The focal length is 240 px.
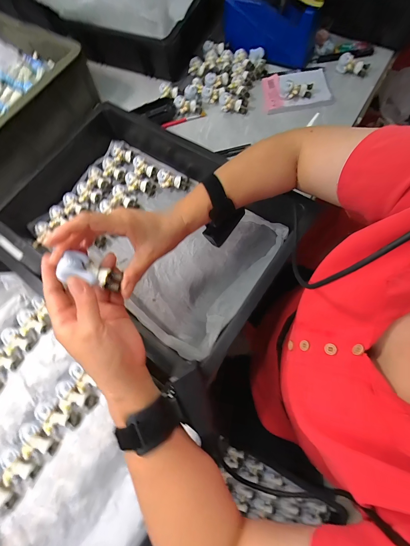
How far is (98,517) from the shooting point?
31.2cm

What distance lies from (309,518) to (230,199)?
0.90 m

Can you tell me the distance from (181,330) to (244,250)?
178 millimetres

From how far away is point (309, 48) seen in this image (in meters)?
0.49

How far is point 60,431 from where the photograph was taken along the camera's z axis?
0.35 meters

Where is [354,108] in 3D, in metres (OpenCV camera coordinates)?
(0.312, -0.342, 0.501)

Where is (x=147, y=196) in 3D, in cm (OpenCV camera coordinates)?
(-11.5, -15.3, 48.4)

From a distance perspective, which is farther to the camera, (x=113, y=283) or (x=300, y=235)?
(x=300, y=235)

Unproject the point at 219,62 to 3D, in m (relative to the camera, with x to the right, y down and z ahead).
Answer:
(0.032, -0.462, 0.528)

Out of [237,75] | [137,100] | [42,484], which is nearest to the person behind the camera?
[42,484]

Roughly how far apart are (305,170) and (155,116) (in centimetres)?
39.7

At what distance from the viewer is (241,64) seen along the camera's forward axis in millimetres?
507

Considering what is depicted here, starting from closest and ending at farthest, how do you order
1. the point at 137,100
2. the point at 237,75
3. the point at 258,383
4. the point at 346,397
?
the point at 346,397
the point at 258,383
the point at 237,75
the point at 137,100

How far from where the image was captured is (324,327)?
0.854 ft

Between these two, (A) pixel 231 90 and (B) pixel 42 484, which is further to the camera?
(A) pixel 231 90

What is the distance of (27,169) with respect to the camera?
0.50 m

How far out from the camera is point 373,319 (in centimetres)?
22.1

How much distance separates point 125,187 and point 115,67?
346 millimetres

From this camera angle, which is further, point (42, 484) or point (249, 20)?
point (249, 20)

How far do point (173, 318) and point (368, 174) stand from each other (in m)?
0.32

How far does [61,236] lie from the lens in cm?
22.5

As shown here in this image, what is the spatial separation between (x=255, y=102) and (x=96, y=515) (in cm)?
74.7

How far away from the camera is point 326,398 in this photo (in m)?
0.23
